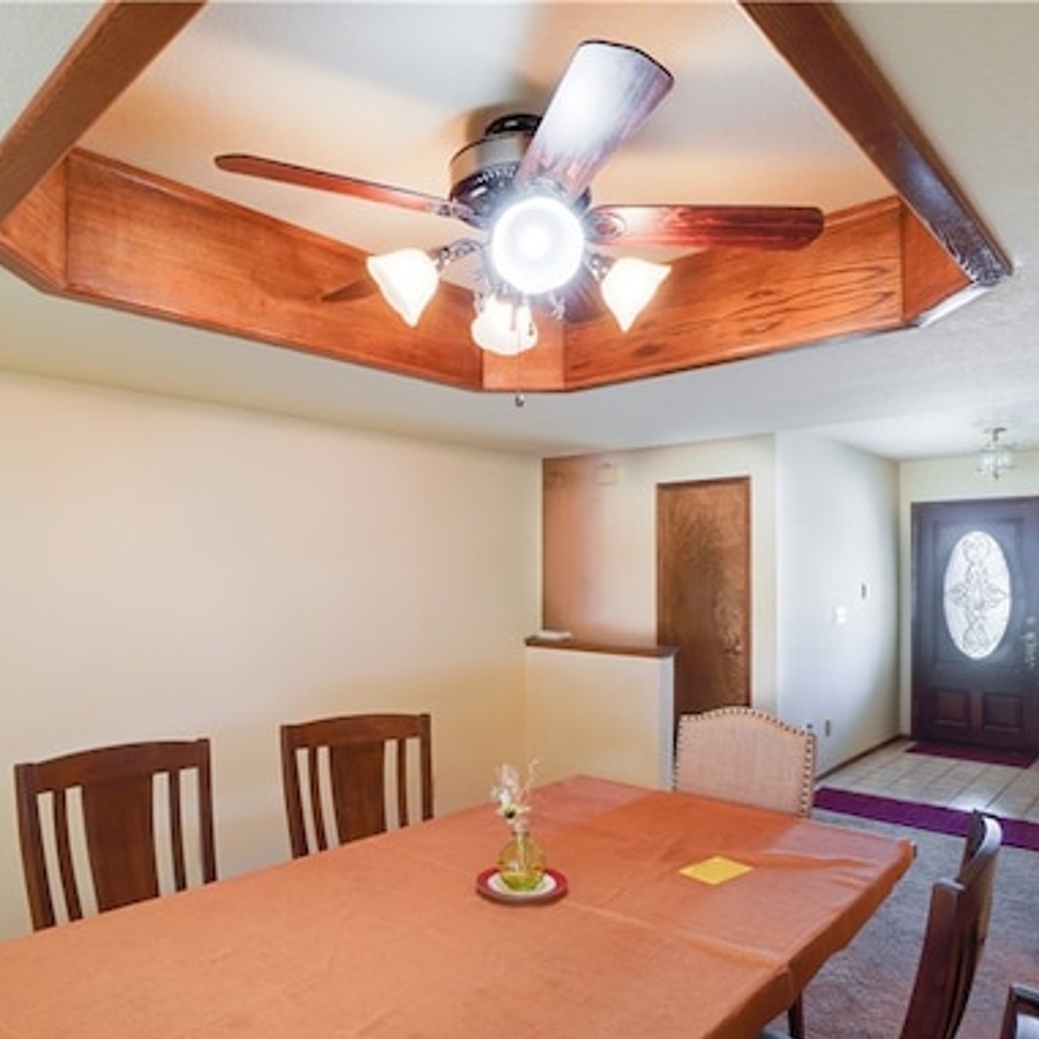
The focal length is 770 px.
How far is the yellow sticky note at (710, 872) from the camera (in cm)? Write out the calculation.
Opposite edges: (679, 871), (749, 866)
Actual span ≈ 16.3 cm
Apparent span = sqrt((749 - 679)^2 + (871 - 866)^2) = 70 px
Distance = focal length * actual span / apparent span = 770 * 16.3 / 70 = 179.3 cm
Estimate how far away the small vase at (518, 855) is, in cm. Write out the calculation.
Opposite edges: (521, 826), (521, 893)
Actual span ≈ 14.7 cm
Apparent span = 893 - 826 = 67 px
Distance = focal length * actual span / apparent span = 770 * 14.7 / 67 = 168.9 cm
